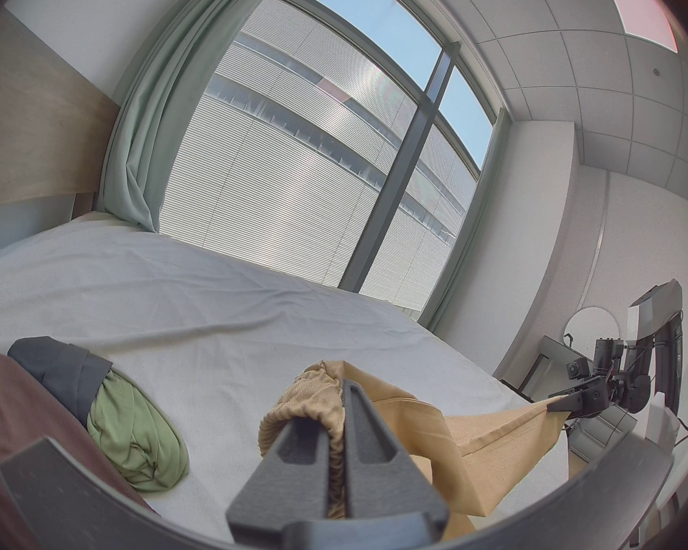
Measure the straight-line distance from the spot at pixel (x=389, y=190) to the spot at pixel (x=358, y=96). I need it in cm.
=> About 69.0 centimetres.
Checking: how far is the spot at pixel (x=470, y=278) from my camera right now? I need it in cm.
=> About 191.5 centimetres.
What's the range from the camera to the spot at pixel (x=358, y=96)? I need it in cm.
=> About 113.3 centimetres.
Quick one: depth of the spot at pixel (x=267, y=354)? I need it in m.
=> About 0.428 metres.
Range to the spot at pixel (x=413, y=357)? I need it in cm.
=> About 77.7 centimetres.
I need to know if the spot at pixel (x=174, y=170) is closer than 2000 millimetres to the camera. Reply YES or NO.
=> YES.
